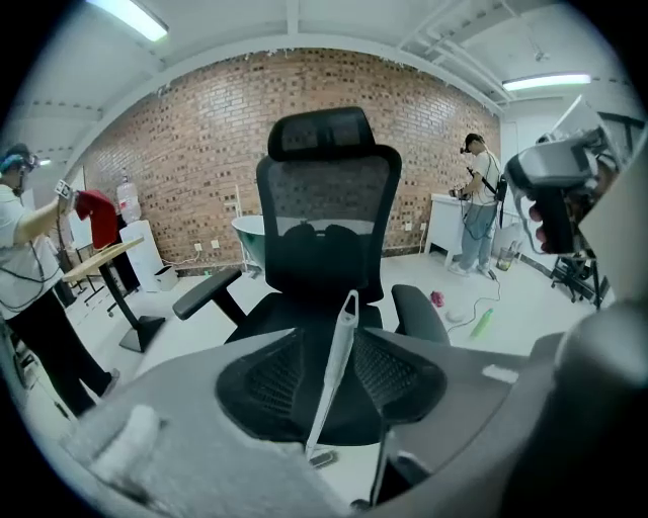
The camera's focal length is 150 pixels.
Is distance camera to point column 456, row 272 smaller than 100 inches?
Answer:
yes
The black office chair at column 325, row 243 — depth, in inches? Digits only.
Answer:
20.2
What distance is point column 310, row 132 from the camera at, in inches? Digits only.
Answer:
15.9
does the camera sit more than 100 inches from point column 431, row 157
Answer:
no
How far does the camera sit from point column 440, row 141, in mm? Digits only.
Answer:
1311
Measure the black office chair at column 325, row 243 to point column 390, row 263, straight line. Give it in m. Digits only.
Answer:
1.400
